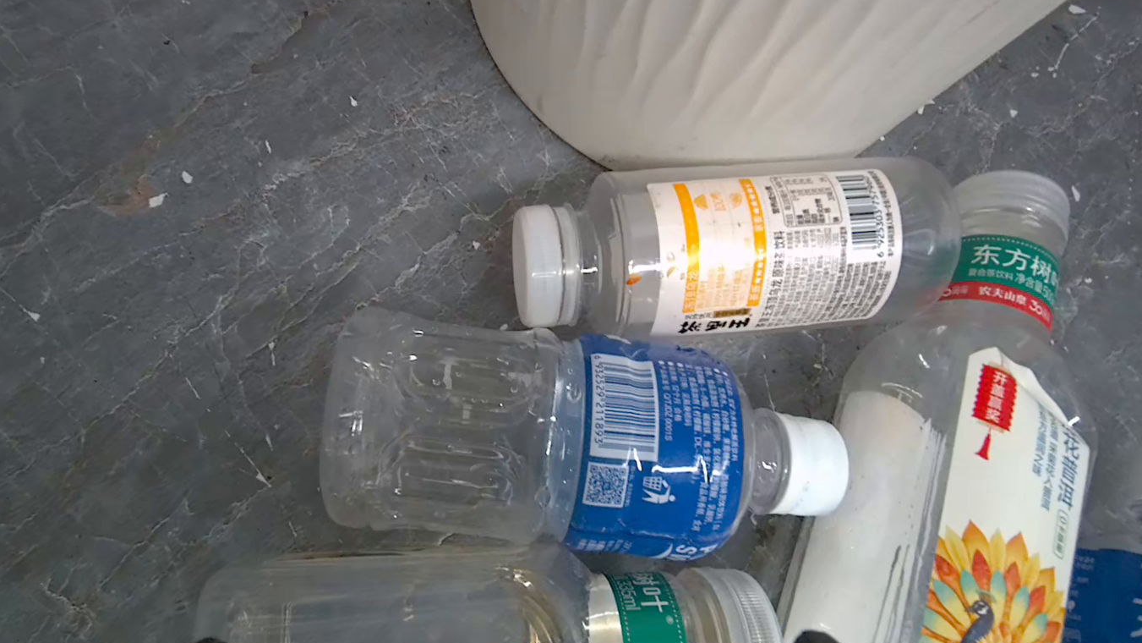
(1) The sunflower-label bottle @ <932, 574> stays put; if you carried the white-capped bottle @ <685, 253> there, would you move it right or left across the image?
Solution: right
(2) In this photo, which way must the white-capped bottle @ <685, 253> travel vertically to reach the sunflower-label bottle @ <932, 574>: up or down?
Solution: down
